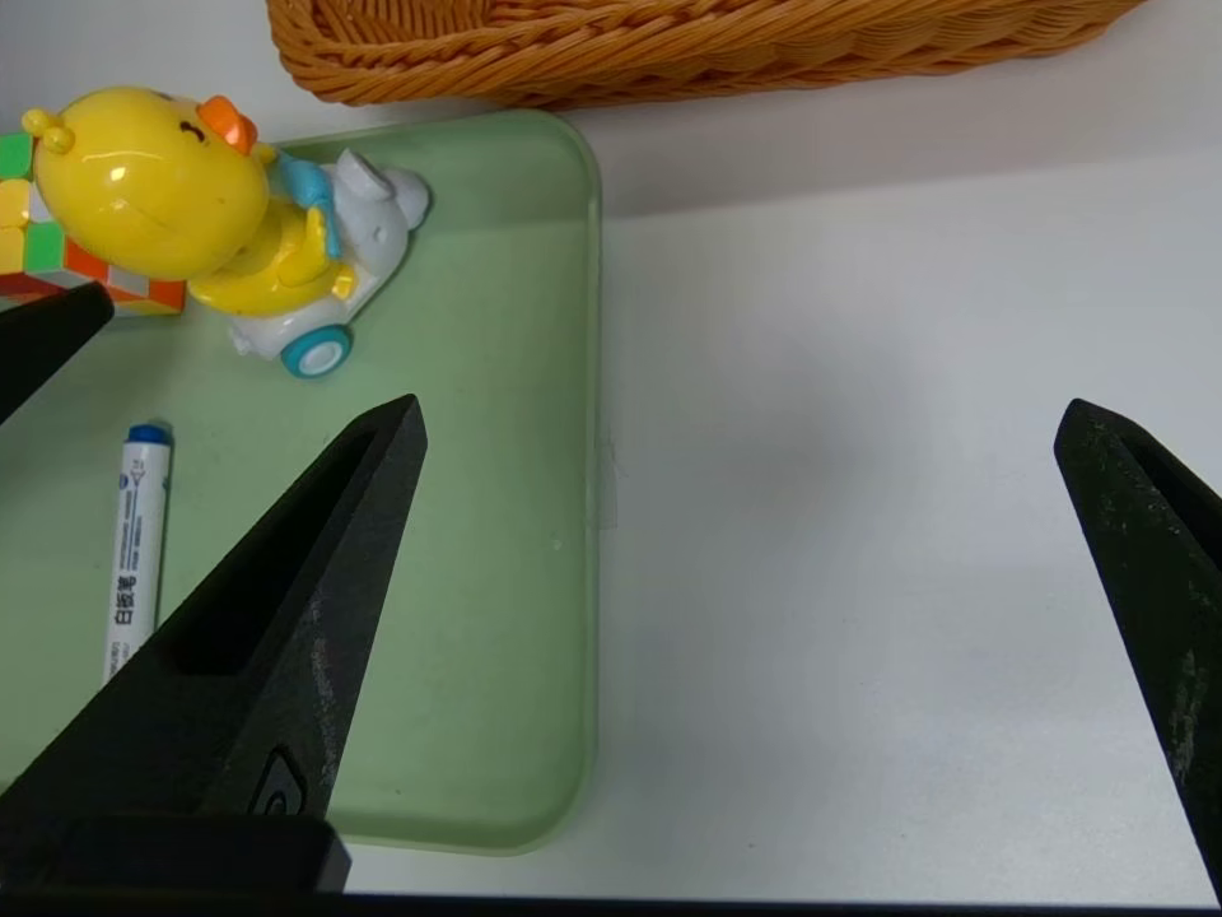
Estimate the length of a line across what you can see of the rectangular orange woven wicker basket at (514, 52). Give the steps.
Real size ≈ 25.0 cm
Edge pixels: (281, 54), (1052, 54)
Size in pixels = 1052 - 281 = 771 px
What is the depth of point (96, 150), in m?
0.215
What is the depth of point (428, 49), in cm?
23.2
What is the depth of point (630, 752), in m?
0.278
